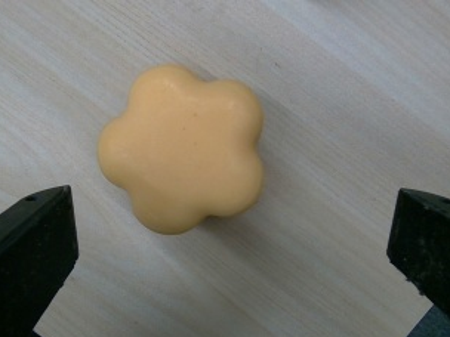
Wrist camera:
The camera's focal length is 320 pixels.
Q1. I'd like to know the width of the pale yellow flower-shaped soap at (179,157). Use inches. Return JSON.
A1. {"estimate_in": 2.3}

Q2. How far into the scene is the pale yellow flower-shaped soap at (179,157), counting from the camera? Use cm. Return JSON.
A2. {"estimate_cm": 11.5}

